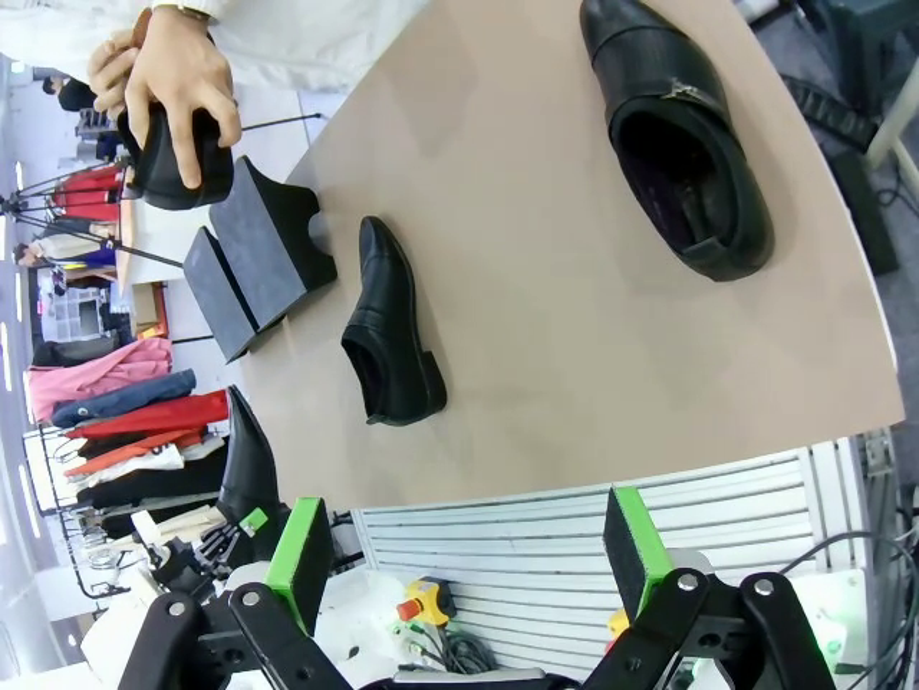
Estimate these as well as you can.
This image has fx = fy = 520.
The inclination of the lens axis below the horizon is 43 deg.
